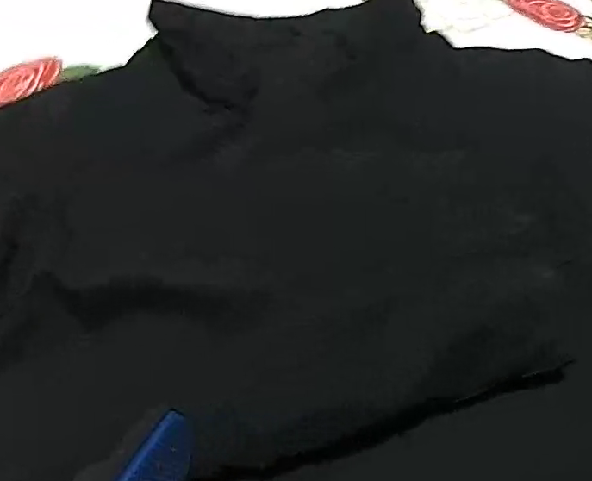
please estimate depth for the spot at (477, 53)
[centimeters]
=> about 33.4 centimeters
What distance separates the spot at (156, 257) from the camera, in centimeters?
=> about 24.5 centimeters
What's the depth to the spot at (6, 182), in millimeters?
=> about 272 millimeters
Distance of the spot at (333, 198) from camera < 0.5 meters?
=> yes
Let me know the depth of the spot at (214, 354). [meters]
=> about 0.220 meters
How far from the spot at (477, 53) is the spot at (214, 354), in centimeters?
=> about 26.3 centimeters
